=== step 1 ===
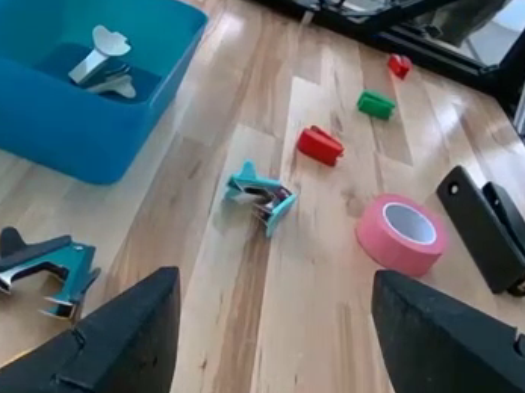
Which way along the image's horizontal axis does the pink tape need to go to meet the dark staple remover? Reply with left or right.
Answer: Left
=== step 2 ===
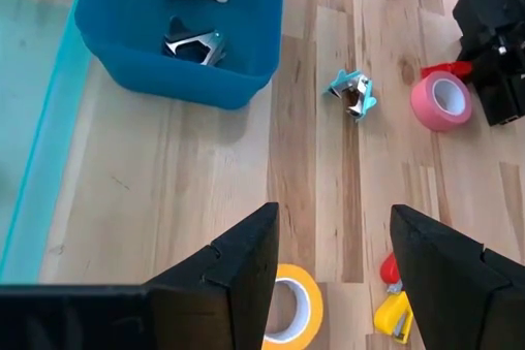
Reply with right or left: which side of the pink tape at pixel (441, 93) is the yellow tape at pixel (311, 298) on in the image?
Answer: Left
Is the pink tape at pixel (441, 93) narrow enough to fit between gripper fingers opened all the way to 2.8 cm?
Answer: No
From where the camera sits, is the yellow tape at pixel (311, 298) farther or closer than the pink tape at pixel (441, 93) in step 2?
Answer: Closer
